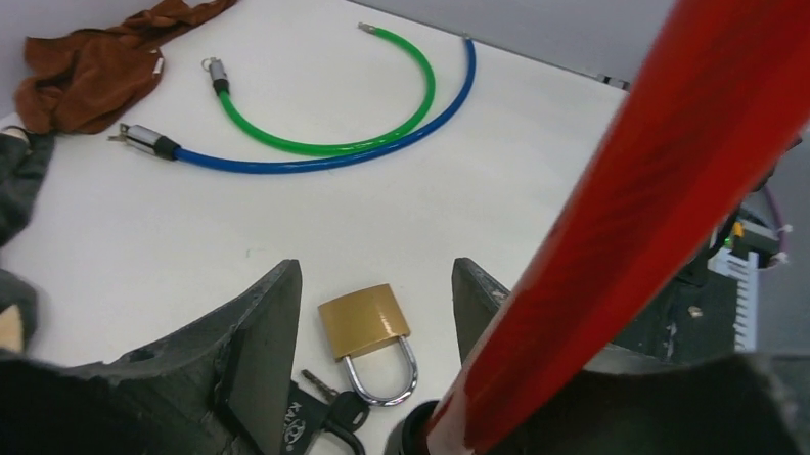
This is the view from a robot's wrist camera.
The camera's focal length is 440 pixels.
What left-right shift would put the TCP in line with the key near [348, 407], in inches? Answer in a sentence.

The left/right displacement of the key near [348, 407] relative to the tool tip is 1.0 inches to the left.

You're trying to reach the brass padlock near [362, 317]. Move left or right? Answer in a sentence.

The brass padlock near [362, 317] is positioned to the gripper's left.

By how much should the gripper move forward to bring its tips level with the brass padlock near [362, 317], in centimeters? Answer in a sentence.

Counting only the direction the gripper points, the brass padlock near [362, 317] is ahead of the jaw tips by 8.7 centimeters.

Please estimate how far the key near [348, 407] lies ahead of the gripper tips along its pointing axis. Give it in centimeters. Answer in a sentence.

Along the gripper's pointing direction, the key near [348, 407] lies ahead of the fingertips by 1.8 centimeters.

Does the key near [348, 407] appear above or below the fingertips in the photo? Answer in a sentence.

In the photo, the key near [348, 407] is below the fingertips.

